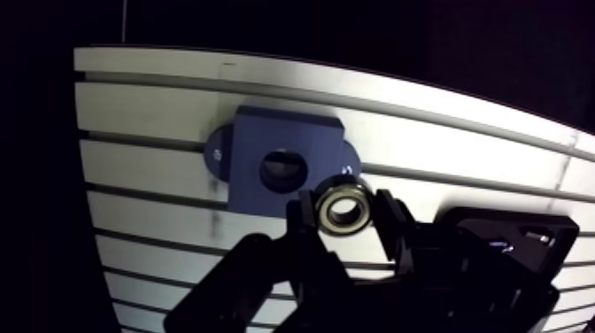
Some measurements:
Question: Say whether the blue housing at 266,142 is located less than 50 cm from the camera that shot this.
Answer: Yes.

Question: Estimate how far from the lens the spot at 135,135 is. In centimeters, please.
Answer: 25.9 cm.

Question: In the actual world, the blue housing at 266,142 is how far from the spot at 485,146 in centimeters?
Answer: 18.9 cm.

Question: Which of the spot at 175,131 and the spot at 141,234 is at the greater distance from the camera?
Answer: The spot at 141,234.

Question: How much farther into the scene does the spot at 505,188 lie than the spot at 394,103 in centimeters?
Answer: 3.8 cm.

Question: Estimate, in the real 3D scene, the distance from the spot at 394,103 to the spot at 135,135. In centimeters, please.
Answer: 20.7 cm.

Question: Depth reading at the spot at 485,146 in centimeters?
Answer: 25.7 cm.

